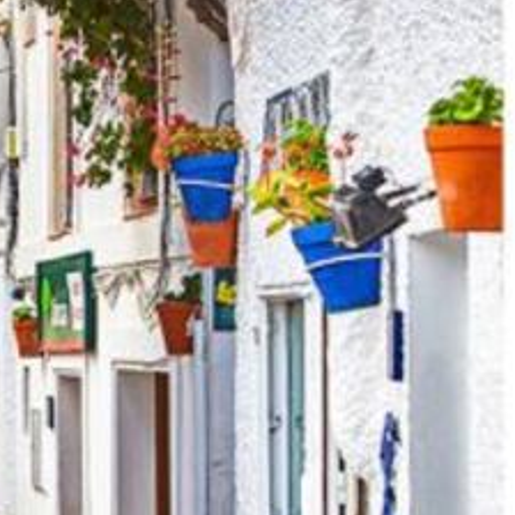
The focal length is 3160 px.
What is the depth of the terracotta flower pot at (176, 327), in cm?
1425.8
